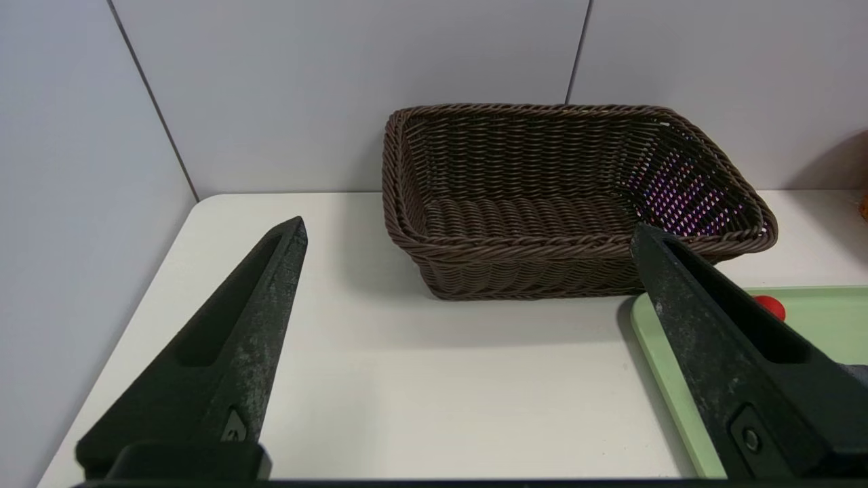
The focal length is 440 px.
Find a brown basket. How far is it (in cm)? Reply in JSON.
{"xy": [523, 184], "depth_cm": 47.5}
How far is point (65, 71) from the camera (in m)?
0.31
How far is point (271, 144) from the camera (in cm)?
45.5
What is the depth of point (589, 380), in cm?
33.6
